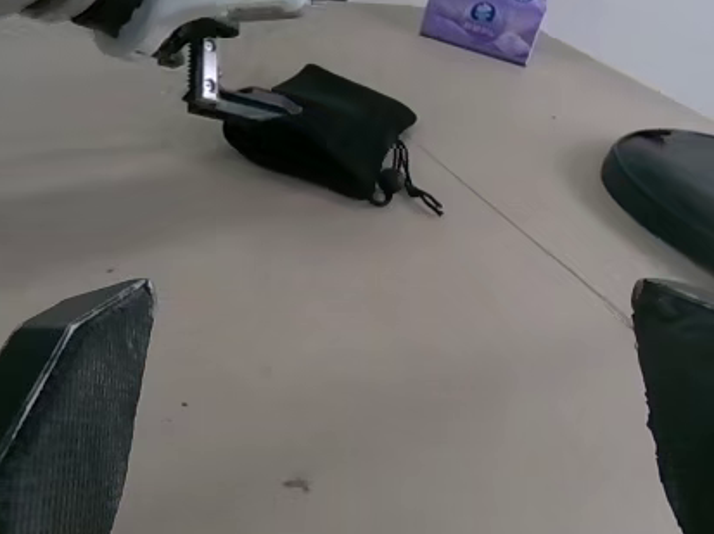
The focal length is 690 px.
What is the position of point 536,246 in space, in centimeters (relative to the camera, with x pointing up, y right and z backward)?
(1.2, 10.4, -40.3)

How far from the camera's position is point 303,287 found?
32.0cm

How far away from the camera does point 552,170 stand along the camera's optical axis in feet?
1.606

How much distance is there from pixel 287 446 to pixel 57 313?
0.175 meters

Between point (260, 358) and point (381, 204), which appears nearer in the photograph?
point (260, 358)

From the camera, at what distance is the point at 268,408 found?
25.6 centimetres

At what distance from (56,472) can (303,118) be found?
1.113 ft

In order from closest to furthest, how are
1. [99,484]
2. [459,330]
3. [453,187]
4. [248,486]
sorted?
[99,484], [248,486], [459,330], [453,187]

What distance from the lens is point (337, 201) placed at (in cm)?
39.0

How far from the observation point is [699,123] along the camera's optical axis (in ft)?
2.120

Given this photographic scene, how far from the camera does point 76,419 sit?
0.073 meters

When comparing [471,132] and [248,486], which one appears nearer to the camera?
[248,486]

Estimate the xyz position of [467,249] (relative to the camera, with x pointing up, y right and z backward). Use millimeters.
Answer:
(10, 61, -382)

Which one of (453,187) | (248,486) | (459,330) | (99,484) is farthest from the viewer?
(453,187)

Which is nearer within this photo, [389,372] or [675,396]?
[675,396]

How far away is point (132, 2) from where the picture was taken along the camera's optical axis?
28.1 centimetres

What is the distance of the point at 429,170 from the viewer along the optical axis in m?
0.447

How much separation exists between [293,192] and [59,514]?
32.4cm

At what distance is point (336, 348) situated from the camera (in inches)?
11.51

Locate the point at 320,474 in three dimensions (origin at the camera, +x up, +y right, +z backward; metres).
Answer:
(-0.071, -0.012, -0.239)

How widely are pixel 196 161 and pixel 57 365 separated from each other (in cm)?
33.0

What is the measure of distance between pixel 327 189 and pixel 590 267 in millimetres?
156
